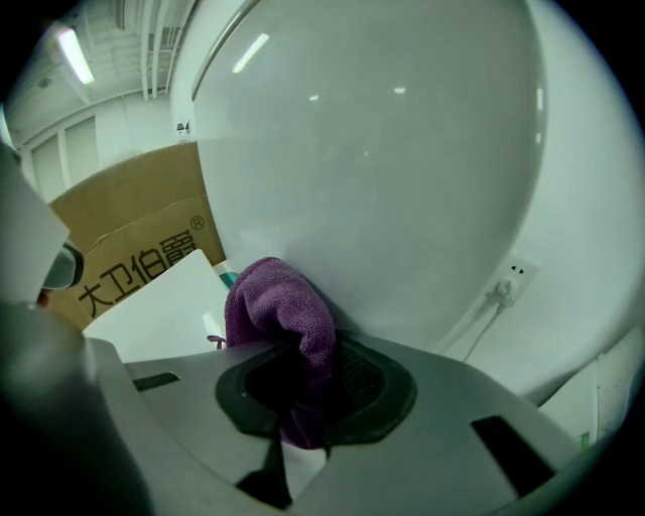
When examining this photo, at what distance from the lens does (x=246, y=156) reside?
3.87 inches

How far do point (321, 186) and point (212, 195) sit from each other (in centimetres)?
22.3

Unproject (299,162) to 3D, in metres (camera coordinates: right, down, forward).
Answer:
(-0.010, -0.045, 0.070)

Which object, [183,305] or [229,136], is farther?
[183,305]

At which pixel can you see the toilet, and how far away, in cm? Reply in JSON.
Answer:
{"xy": [383, 152], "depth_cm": 4.4}

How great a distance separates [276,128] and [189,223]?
1.199 feet

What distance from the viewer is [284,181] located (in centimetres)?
8.3

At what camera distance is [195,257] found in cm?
22.8

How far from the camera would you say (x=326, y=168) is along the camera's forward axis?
0.203ft

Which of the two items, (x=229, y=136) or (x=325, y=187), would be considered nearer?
(x=325, y=187)

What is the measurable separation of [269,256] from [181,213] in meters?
0.316

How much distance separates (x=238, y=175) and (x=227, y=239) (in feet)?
0.464

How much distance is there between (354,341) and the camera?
3.18 inches

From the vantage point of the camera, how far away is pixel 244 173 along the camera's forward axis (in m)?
0.110

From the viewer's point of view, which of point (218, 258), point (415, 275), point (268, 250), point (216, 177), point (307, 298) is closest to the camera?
point (415, 275)

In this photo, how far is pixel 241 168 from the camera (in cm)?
11.0

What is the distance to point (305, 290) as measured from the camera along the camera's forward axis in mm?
103

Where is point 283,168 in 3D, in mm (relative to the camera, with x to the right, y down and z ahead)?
(-21, -48, 79)
